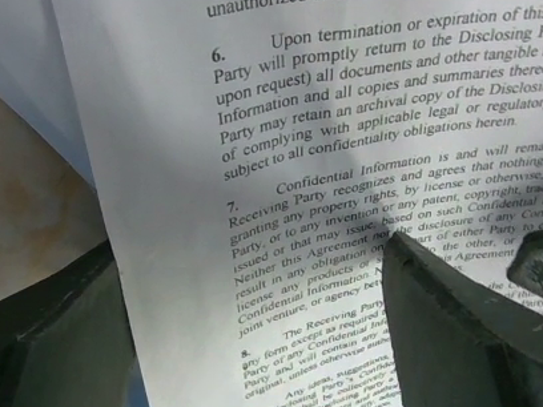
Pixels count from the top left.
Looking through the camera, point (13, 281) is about 13.4 centimeters away.
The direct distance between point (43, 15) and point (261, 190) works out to 6.0 centimeters.
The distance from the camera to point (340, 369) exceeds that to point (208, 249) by 3.9 centimeters.
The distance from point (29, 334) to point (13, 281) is 5.8 centimeters.
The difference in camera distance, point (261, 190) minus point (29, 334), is 5.3 centimeters.
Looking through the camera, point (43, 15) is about 10.3 centimeters away.
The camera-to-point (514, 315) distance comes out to 9.2 centimeters.
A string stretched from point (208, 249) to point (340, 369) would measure 6.5 centimeters.
